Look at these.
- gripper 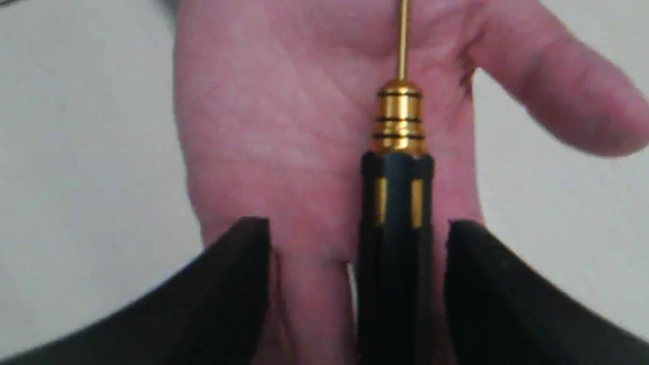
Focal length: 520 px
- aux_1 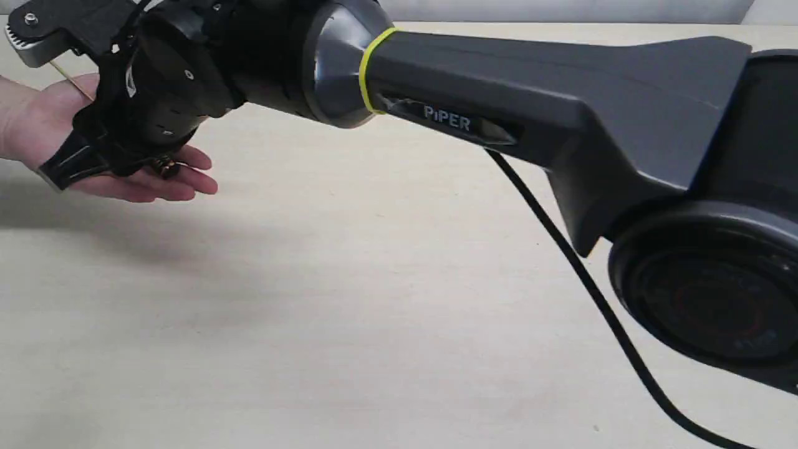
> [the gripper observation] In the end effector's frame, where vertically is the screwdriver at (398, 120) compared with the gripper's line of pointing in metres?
Just 0.031 meters up.
